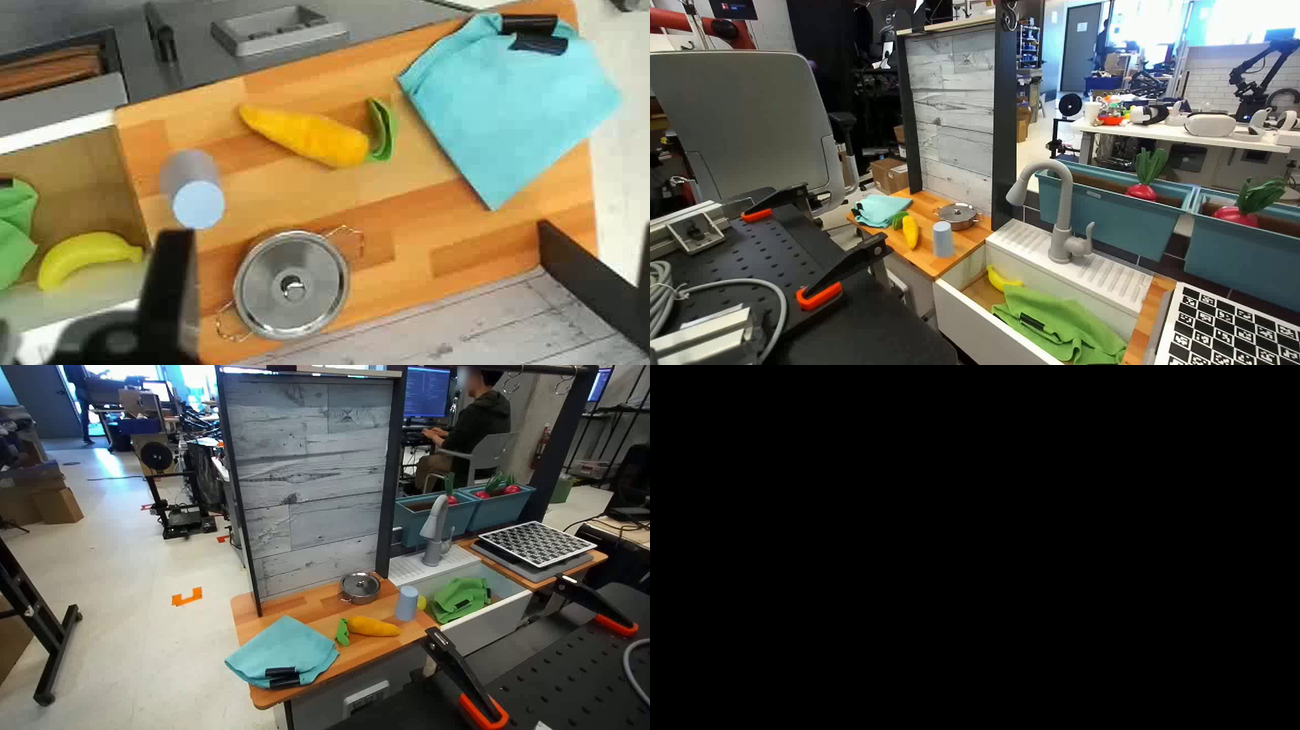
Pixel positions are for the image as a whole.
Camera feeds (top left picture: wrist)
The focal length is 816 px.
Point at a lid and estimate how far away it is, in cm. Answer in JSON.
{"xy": [306, 300], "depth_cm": 71.0}
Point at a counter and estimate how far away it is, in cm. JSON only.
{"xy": [404, 219], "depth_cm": 71.3}
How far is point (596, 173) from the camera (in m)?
1.396
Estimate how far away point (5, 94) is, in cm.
84.4
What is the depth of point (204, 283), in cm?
69.4
